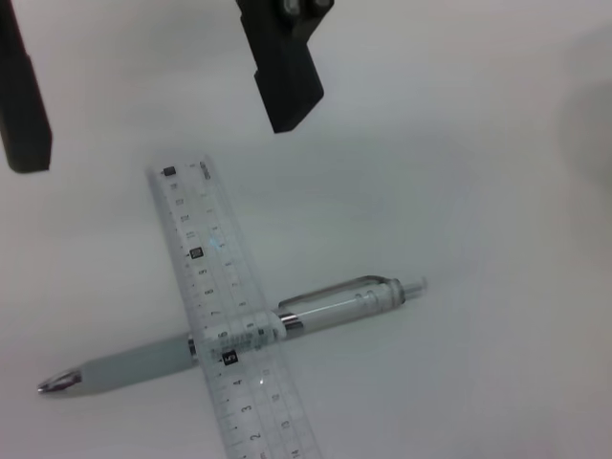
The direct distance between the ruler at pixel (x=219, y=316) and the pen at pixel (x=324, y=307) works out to 0.041 metres.
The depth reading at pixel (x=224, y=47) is 0.313 metres.
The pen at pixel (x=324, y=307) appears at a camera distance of 0.225 metres.
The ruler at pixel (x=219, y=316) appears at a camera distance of 0.227 metres.
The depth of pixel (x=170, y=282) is 0.238 metres.
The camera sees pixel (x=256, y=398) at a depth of 0.214 metres.
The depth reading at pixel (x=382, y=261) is 0.247 metres.
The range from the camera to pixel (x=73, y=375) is 0.208 metres.
